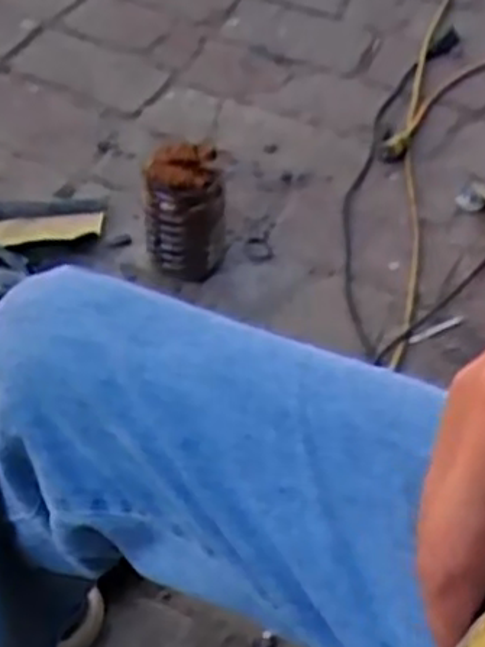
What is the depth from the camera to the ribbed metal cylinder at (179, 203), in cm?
112.5
